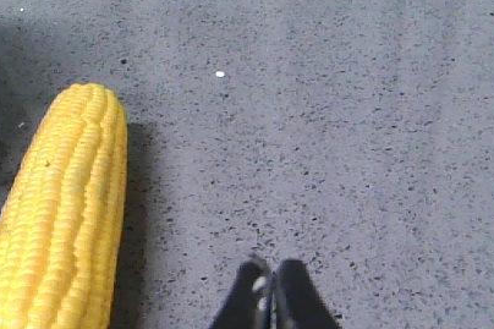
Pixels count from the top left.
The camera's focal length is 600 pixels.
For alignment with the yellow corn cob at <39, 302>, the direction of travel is left.
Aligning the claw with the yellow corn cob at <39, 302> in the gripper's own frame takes 8cm left and 5cm down.
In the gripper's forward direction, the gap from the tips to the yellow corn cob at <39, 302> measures 7cm.
